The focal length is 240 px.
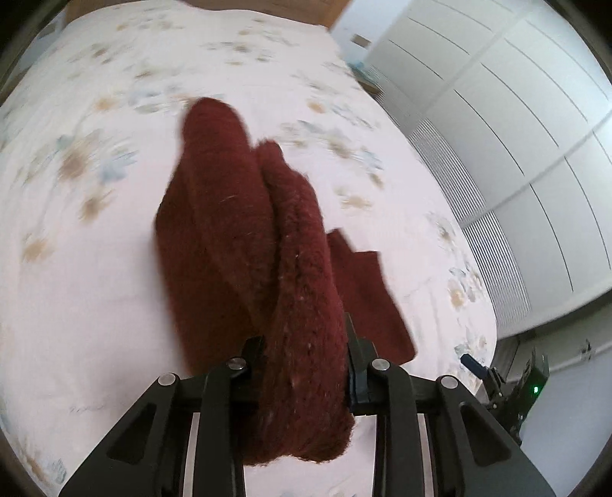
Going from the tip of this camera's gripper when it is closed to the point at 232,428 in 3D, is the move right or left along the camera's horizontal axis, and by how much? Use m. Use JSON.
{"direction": "left", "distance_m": 0.020}

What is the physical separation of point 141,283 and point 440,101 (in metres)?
1.731

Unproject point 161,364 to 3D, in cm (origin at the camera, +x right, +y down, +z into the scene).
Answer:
(-16.2, 11.7, 20.1)

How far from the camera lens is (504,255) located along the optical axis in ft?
3.348

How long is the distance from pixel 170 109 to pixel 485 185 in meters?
1.490

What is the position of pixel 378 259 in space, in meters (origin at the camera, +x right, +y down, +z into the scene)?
(0.116, 0.003, 0.383)

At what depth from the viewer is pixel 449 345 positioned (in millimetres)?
422

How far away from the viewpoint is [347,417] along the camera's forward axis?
65 mm

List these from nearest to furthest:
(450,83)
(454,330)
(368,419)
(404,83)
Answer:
(368,419) < (454,330) < (450,83) < (404,83)

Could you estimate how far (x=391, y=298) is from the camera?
360 millimetres

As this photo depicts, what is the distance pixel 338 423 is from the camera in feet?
0.208

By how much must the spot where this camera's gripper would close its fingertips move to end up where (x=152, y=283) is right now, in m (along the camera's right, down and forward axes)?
(-0.183, -0.004, 0.100)

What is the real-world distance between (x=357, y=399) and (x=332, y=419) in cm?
1.1

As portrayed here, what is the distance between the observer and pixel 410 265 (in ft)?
1.481

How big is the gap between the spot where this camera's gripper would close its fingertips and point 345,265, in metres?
0.228

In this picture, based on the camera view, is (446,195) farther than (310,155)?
Yes

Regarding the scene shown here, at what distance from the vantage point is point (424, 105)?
1.211 m

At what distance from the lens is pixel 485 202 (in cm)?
107.0

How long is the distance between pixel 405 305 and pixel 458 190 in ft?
3.943

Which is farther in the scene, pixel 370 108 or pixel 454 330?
pixel 370 108

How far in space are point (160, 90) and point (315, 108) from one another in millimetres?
419

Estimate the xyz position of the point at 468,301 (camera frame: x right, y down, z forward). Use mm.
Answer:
(438, 122, 532)

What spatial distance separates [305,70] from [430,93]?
1020mm

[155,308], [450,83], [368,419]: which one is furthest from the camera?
[450,83]

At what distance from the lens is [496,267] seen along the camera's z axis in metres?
1.076

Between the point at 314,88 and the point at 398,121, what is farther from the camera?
the point at 398,121

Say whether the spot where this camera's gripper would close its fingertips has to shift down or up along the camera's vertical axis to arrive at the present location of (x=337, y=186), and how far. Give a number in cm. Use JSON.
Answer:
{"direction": "up", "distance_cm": 17.4}
